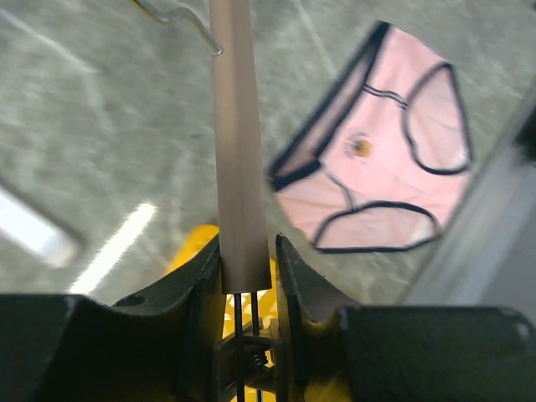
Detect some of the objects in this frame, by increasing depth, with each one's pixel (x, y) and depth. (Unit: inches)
- yellow plastic object: [199, 237]; 11.4 in
- pink underwear: [383, 163]; 15.9 in

